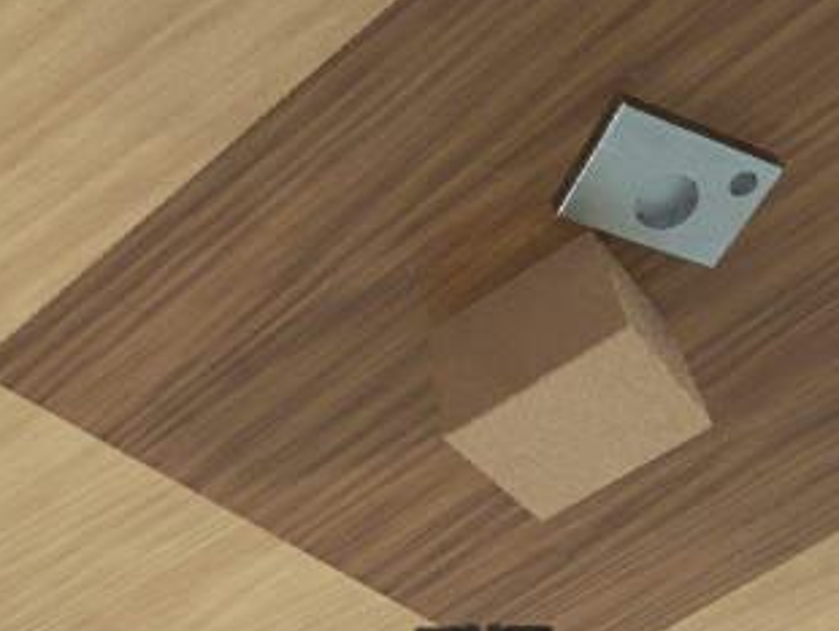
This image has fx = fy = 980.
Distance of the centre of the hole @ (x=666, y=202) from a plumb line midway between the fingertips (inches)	3.7
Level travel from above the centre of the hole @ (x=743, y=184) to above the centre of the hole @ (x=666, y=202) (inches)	1.0
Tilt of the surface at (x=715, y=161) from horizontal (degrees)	1
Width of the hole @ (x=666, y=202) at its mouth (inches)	0.9
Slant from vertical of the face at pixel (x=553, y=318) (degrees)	0
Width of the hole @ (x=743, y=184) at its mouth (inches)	0.4
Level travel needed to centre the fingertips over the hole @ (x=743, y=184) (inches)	4.6
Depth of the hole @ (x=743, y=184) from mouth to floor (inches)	0.2
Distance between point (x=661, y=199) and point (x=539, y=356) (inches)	2.7
